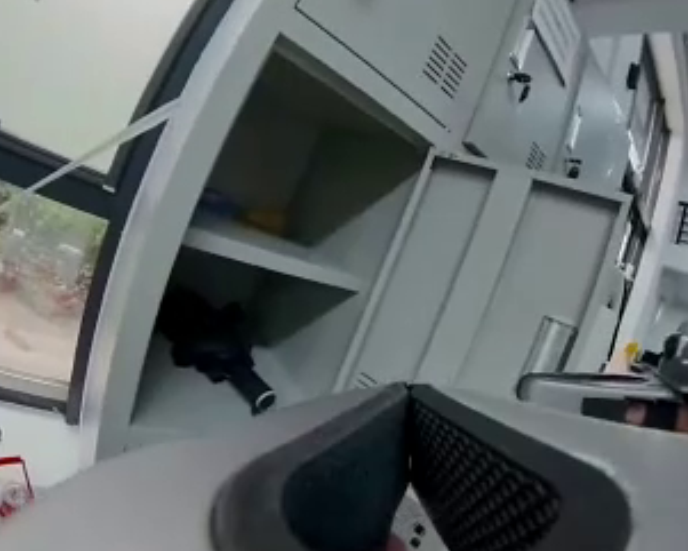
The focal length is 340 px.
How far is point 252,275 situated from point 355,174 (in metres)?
0.339

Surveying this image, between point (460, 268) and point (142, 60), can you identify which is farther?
point (142, 60)

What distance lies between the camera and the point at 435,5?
1.131 ft

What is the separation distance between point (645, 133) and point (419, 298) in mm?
5348

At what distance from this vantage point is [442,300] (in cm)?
40.0

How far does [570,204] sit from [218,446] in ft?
1.274

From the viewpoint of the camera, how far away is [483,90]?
1.417 ft

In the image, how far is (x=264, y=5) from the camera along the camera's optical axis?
0.261 meters

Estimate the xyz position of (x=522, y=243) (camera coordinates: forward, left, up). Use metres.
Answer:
(0.354, -0.199, 0.032)

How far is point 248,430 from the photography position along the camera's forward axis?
0.280ft

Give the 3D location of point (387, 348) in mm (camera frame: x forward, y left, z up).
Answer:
(440, -54, -94)

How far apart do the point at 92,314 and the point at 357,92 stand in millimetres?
922

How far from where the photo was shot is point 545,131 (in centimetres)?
54.3

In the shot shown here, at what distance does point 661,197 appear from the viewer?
4.175 metres

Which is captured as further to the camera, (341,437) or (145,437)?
(145,437)

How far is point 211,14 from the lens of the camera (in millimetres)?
745

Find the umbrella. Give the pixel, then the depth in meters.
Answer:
(218, 353), 0.485 meters

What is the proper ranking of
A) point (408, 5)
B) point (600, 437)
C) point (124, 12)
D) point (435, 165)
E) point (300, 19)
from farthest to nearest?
point (124, 12) > point (435, 165) > point (408, 5) > point (300, 19) > point (600, 437)
